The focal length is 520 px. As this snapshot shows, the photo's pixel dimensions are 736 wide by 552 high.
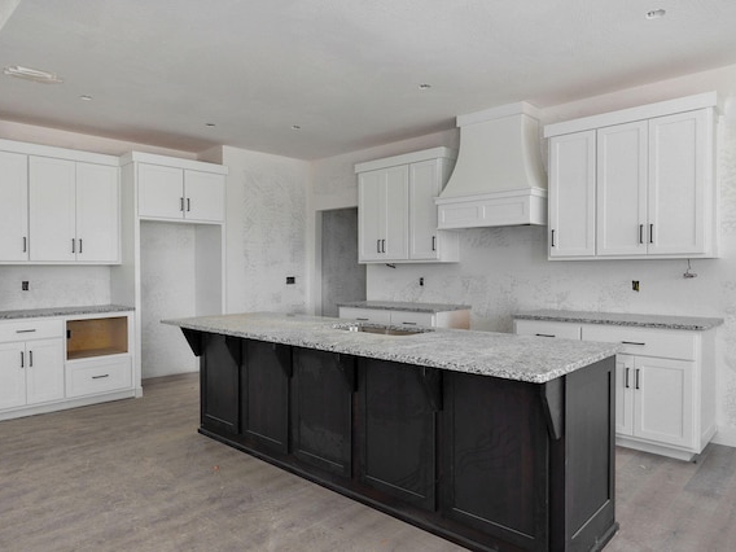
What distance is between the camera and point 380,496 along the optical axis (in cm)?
269

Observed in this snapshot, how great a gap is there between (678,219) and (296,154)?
14.0ft

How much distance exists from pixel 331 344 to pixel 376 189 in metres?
3.27

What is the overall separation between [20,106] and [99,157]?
770 mm

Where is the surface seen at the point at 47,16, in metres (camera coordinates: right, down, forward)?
(-1.76, -1.43, 2.86)

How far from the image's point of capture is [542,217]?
14.4 feet

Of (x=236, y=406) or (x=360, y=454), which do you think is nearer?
(x=360, y=454)

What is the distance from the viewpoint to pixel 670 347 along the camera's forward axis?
337 centimetres

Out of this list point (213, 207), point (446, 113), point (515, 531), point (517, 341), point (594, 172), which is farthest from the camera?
point (213, 207)

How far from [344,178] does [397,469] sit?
14.5ft

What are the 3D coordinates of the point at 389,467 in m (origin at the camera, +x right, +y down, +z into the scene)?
(0.11, 0.96, 2.62)

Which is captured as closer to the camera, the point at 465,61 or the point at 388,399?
the point at 388,399

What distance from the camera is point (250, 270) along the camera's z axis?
6.20 meters

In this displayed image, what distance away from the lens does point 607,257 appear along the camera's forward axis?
3912 mm

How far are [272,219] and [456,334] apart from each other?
4.06 meters

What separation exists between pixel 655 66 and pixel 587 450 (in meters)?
2.82

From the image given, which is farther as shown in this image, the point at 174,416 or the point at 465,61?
the point at 174,416

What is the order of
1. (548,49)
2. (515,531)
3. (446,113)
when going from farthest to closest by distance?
(446,113), (548,49), (515,531)

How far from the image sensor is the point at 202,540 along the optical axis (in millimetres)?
2387

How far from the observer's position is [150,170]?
17.1 feet

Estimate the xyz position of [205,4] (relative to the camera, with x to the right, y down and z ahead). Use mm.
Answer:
(-855, -1427, 2744)

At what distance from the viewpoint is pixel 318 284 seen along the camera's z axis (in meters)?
6.94

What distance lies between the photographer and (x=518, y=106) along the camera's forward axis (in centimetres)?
440
